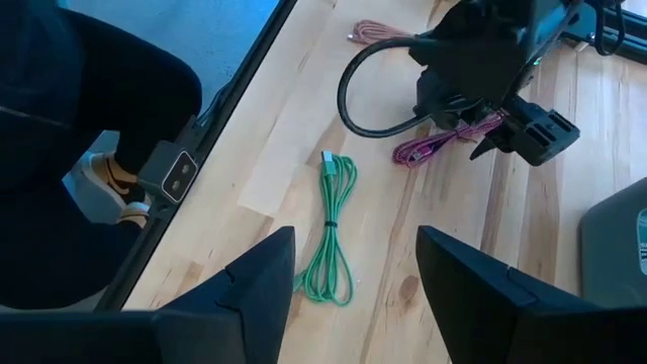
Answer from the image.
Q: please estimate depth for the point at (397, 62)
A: 43.4 centimeters
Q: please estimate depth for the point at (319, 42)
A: 43.1 centimeters
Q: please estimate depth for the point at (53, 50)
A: 49.3 centimeters
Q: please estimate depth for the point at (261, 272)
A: 7.1 centimeters
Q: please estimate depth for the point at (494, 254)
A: 35.2 centimeters
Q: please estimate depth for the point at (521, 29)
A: 18.9 centimeters
